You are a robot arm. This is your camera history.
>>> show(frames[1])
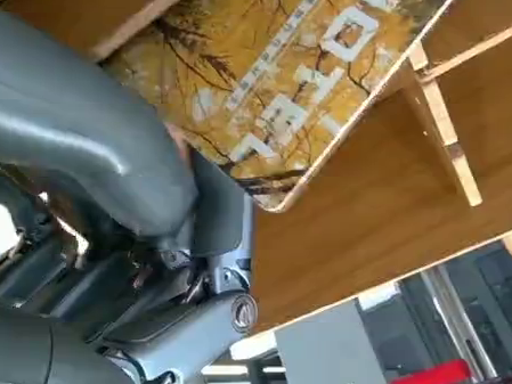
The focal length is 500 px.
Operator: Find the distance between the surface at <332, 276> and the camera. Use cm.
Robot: 19.3 cm
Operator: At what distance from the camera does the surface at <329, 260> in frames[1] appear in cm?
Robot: 19.6 cm
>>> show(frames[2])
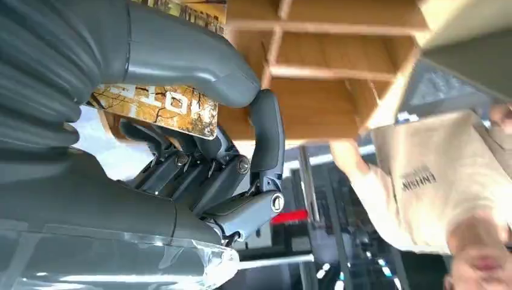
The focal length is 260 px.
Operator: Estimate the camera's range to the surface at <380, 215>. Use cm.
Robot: 74.9 cm
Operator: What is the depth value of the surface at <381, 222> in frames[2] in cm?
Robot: 75.1 cm
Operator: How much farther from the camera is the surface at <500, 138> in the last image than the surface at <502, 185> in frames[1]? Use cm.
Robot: 50.4 cm
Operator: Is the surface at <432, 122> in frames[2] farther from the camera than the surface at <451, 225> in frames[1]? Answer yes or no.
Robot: Yes
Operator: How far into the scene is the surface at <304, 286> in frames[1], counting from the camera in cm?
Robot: 19.6 cm
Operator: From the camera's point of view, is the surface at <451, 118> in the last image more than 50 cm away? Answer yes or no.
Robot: Yes
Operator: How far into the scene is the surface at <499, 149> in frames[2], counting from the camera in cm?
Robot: 68.0 cm
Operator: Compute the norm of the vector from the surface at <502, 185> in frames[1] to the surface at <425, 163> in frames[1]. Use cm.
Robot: 2.7 cm
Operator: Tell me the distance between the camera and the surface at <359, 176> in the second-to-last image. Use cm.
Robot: 20.2 cm
